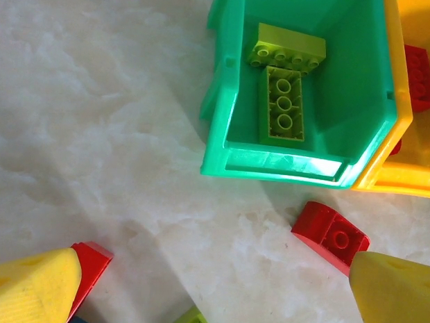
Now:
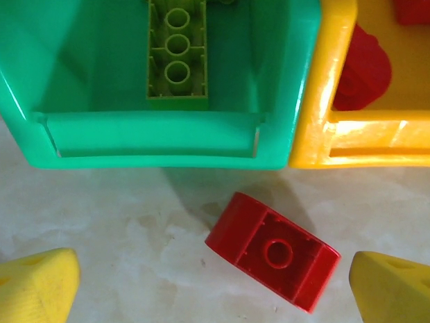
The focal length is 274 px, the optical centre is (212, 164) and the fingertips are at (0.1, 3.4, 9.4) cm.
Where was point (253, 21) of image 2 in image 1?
[322, 94]
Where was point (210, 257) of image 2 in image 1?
[291, 242]
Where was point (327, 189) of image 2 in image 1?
[355, 204]
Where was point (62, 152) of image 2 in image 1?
[226, 166]
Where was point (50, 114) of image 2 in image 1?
[230, 142]
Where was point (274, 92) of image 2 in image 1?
[358, 148]
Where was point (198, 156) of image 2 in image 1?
[304, 178]
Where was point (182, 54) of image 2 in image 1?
[287, 110]
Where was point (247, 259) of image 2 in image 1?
[326, 242]
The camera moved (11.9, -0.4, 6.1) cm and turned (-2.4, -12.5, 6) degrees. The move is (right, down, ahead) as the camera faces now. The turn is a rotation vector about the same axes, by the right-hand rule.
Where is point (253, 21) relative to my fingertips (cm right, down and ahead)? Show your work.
Same point in image 1: (322, 94)
Lens distortion: small
Corrected for the turn = (322, 94) rotated by (2.4, 12.5, -6) degrees = (391, 56)
Shift in x = 391 - 253 = 138 px
Pixels from centre = 391 - 212 = 179 px
Depth = (focal length × move right - pixels from centre × move ahead) / shift = (274 × 11.9 - 179 × 6.1) / 138 = (3260.6 - 1091.9) / 138 = 2168.7 / 138 = 15.7 cm
Right of the camera = (x - centre x) × depth / focal length = (253 - 212) × 15.7 / 274 = 2.3 cm
Down from the camera = (y - centre y) × depth / focal length = (21 - 164) × 15.7 / 274 = -8.2 cm
Offset = (right, down, depth) - fingertips = (2.3, -8.2, 15.7) - (0.1, 3.4, 9.4) = (2.2, -11.6, 6.3) cm
Between the fingers? no
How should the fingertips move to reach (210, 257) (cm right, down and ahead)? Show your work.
Same point in image 1: (291, 242)
Lens distortion: small
Corrected for the turn = (291, 242) rotated by (2.4, 12.5, -6) degrees = (368, 224)
Shift in x = 368 - 210 = 158 px
Pixels from centre = 368 - 212 = 156 px
Depth = (focal length × move right - pixels from centre × move ahead) / shift = (274 × 11.9 - 156 × 6.1) / 158 = (3260.6 - 951.6) / 158 = 2309 / 158 = 14.6 cm
Right of the camera = (x - centre x) × depth / focal length = (210 - 212) × 14.6 / 274 = -0.1 cm
Down from the camera = (y - centre y) × depth / focal length = (257 - 164) × 14.6 / 274 = 5.0 cm
Offset = (right, down, depth) - fingertips = (-0.1, 5.0, 14.6) - (0.1, 3.4, 9.4) = (-0.2, 1.6, 5.2) cm
Between the fingers? no
